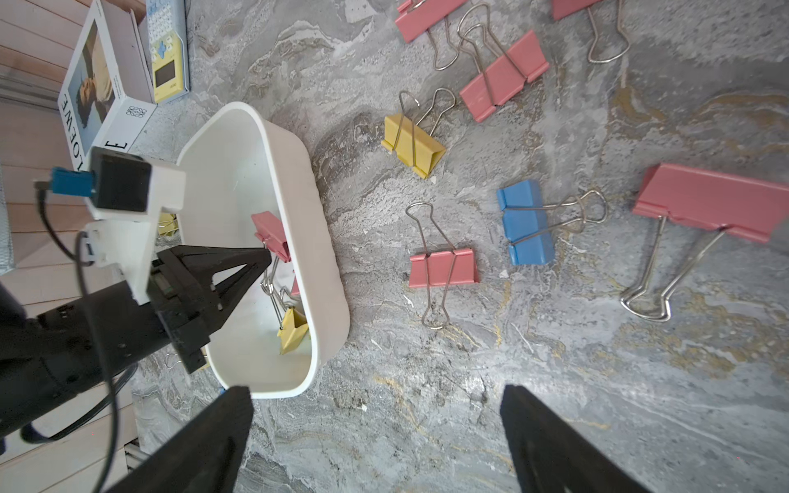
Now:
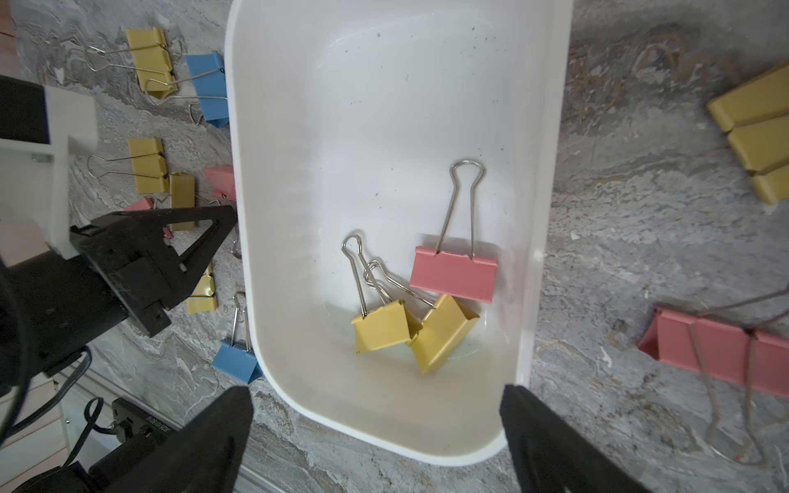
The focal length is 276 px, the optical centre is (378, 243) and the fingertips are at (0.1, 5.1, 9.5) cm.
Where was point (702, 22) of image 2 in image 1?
[369, 109]
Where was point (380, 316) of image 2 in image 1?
[286, 323]
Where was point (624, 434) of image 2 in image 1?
[440, 353]
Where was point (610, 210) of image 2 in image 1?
[374, 210]
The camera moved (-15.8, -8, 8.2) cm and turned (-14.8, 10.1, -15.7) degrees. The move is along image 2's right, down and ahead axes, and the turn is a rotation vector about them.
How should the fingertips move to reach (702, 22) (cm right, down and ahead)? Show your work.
Match in image 1: (369, 109)
Lens distortion: small
Without the rotation = (369, 109) rotated by (14.8, -10.1, 15.7) degrees = (369, 0)
Disparity in x = 369 − 702 = -333 px
Pixels from centre = 369 − 378 = -9 px
Depth = (focal length × move right − pixels from centre × move ahead) ÷ disparity = (276 × (-15.8) − (-9) × 8.2) ÷ (-333) = (-4360.8 − (-73.8)) ÷ (-333) = -4287 ÷ (-333) = 12.9 cm
Right of the camera ≈ 15.2 cm
Down from the camera ≈ -9.6 cm
From the fingertips = (right, down, depth) − fingertips = (15.2, -9.6, 12.9) − (0.1, 5.1, 9.5) = (15.1, -14.7, 3.4) cm
Is that point where the fingertips would close? no
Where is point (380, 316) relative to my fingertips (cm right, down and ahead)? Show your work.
Match in image 1: (286, 323)
Lens distortion: small
Without the rotation = (286, 323) rotated by (14.8, -10.1, 15.7) degrees = (222, 218)
Disparity in x = 222 − 380 = -158 px
Pixels from centre = 222 − 378 = -156 px
Depth = (focal length × move right − pixels from centre × move ahead) ÷ disparity = (276 × (-15.8) − (-156) × 8.2) ÷ (-158) = (-4360.8 − (-1279.2)) ÷ (-158) = -3081.6 ÷ (-158) = 19.5 cm
Right of the camera ≈ 0.1 cm
Down from the camera ≈ 4.9 cm
From the fingertips = (right, down, depth) − fingertips = (0.1, 4.9, 19.5) − (0.1, 5.1, 9.5) = (0.0, -0.2, 10.0) cm
Is that point where the fingertips would close? no
